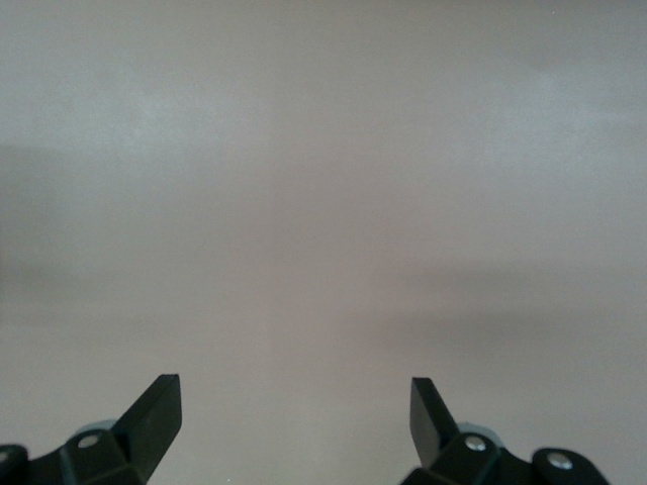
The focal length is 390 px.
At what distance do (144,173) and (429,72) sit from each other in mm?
401

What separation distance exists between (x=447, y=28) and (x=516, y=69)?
106 millimetres

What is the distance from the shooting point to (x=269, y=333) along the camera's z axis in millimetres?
562

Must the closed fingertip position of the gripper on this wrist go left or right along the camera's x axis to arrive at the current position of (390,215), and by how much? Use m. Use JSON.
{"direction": "right", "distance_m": 0.100}

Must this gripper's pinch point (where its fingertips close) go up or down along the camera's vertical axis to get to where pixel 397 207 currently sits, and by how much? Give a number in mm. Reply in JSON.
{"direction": "up", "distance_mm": 110}

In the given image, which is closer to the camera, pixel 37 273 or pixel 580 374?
pixel 37 273

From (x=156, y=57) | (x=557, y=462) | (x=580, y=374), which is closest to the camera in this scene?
(x=557, y=462)

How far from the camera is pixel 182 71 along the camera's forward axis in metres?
0.502

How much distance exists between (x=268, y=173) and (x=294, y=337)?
0.774 feet

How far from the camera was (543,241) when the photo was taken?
550 mm

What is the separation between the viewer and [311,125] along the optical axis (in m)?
0.517

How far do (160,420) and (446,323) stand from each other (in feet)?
1.626

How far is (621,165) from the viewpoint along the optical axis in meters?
0.535

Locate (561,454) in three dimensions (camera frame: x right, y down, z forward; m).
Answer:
(0.059, 0.053, 0.097)

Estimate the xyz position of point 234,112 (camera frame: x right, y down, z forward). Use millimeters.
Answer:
(-121, -173, 512)

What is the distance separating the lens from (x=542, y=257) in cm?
55.3

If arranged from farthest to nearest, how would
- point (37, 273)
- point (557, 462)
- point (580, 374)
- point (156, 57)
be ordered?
point (580, 374) > point (37, 273) > point (156, 57) > point (557, 462)

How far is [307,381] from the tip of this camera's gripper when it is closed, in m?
0.436

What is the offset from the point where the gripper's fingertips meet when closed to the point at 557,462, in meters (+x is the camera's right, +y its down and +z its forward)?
(0.067, -0.006, -0.069)

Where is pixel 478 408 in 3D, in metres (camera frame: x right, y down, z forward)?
(0.231, 0.250, 0.588)

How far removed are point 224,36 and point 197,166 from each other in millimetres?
168

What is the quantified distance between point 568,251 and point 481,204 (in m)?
0.146

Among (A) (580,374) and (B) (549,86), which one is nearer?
(B) (549,86)

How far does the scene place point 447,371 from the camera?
22.73 inches

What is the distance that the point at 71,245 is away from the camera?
53.4 centimetres

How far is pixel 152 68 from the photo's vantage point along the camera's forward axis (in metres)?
0.501

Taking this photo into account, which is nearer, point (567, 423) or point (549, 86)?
point (549, 86)
